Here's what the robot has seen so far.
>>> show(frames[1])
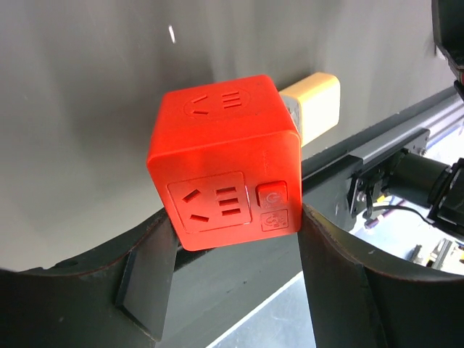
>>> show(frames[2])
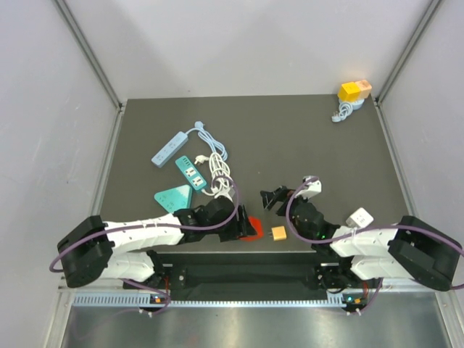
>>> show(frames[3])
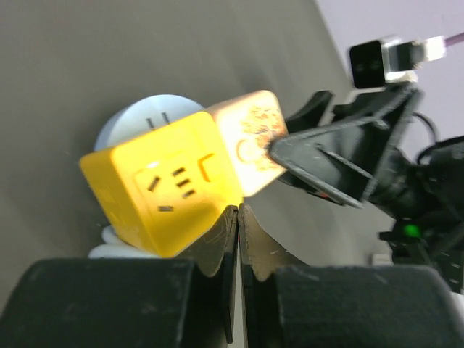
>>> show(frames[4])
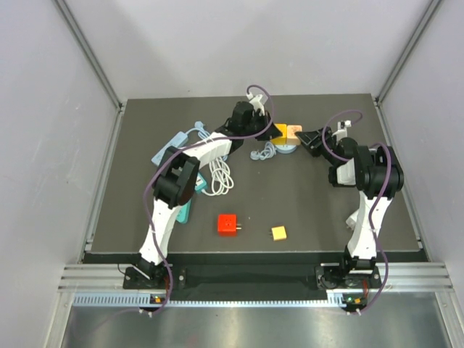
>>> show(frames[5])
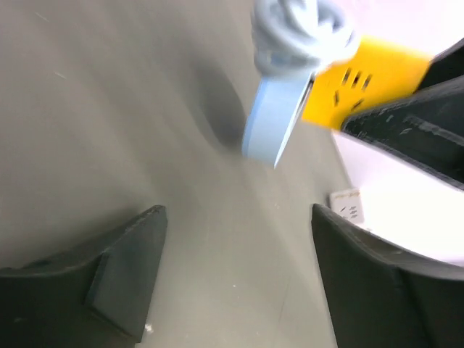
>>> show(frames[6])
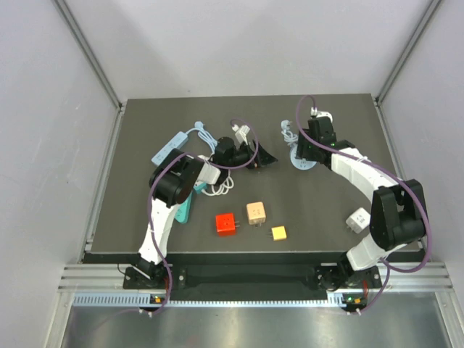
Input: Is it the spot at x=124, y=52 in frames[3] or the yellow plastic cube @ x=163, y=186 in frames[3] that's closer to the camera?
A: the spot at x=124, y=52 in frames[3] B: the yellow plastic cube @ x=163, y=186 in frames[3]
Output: B
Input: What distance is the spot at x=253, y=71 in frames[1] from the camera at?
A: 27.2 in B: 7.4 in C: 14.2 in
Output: B
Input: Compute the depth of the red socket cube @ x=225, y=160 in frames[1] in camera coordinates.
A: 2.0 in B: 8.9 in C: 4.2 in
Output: C
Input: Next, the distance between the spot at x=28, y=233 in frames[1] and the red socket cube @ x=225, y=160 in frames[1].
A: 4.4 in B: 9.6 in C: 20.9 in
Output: A
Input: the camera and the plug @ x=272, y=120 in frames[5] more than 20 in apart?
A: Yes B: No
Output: B
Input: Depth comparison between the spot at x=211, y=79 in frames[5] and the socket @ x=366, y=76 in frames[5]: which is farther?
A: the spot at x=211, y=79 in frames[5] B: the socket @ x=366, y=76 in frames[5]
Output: A
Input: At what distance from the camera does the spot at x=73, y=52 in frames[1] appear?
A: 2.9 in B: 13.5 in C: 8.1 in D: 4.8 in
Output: D
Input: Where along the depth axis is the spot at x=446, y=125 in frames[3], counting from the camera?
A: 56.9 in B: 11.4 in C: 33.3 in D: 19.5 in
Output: D
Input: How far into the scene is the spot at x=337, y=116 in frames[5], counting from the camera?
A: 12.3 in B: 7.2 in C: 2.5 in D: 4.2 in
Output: B
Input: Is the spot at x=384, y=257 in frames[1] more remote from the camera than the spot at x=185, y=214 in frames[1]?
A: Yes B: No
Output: B
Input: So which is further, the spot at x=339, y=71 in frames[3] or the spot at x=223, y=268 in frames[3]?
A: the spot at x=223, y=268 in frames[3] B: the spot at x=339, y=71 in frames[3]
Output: B
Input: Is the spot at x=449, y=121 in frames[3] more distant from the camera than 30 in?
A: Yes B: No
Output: B
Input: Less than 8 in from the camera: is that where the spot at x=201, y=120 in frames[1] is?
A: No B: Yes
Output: B
